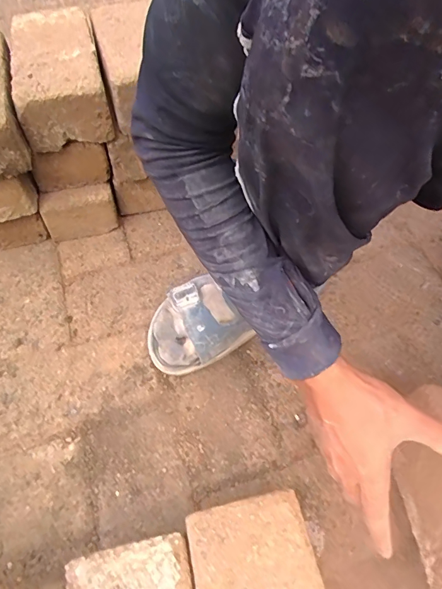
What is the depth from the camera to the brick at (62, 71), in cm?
53.0
